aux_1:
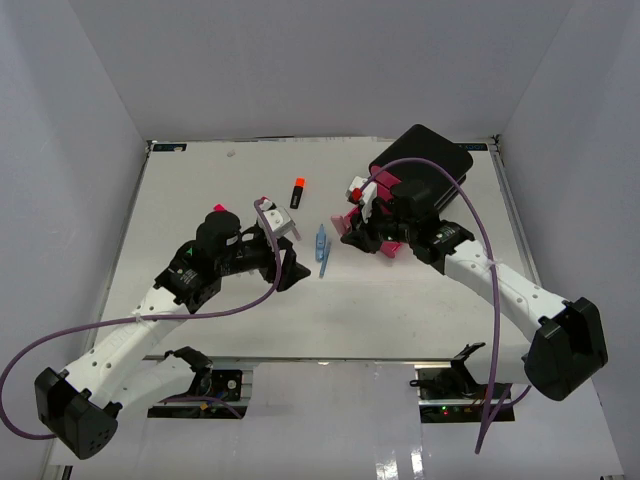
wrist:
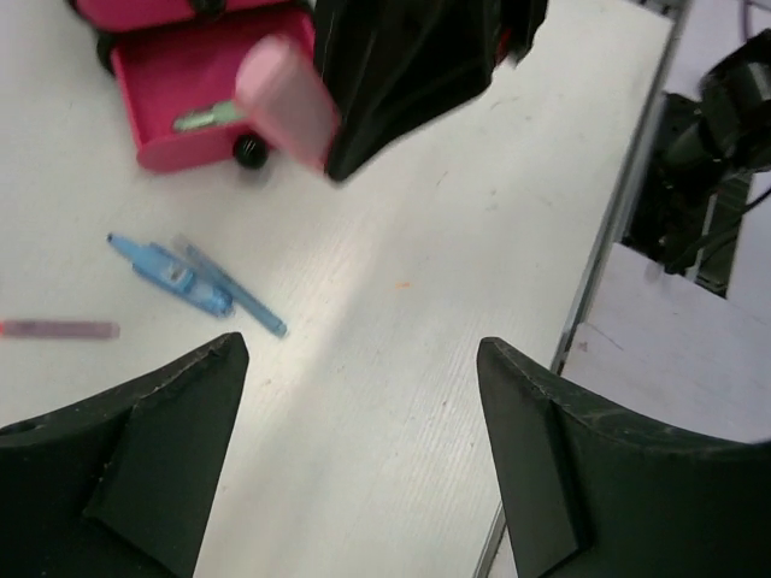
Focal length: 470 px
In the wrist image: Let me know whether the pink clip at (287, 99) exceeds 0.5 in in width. Yes.
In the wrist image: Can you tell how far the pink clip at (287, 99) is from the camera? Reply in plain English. Approximately 6.0 in.
